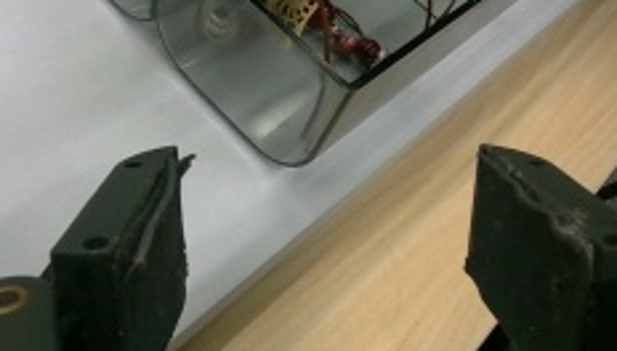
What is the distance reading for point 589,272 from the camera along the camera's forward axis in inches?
2.72

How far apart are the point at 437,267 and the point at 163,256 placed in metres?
0.123

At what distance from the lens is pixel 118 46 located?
0.166 metres

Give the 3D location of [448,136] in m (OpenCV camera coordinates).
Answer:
(0.050, -0.014, 0.211)

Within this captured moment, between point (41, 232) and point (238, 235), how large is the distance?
0.047 metres

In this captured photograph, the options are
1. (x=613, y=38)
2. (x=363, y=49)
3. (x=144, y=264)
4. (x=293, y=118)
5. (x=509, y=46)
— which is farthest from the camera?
(x=613, y=38)

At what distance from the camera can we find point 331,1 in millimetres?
200

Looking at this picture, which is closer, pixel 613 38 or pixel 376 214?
pixel 376 214

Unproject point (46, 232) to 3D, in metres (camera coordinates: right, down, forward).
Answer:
(-0.061, 0.013, 0.133)

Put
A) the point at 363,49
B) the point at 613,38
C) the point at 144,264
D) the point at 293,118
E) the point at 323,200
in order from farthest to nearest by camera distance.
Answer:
1. the point at 613,38
2. the point at 363,49
3. the point at 323,200
4. the point at 293,118
5. the point at 144,264

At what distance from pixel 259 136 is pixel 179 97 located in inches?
1.10

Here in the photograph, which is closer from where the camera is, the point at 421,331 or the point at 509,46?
the point at 421,331

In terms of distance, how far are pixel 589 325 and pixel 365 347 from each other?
3.98 inches

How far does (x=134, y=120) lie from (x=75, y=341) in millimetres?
99

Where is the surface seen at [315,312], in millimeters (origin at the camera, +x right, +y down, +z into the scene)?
(2, 38, 165)

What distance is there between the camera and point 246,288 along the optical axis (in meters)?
0.146

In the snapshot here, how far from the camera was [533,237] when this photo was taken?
81 millimetres

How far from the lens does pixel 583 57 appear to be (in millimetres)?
259

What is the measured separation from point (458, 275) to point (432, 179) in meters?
0.034

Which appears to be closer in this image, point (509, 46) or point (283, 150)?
point (283, 150)

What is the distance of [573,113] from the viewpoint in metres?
0.239

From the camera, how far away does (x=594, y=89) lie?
0.250 meters

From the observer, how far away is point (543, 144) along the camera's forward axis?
22.7 cm
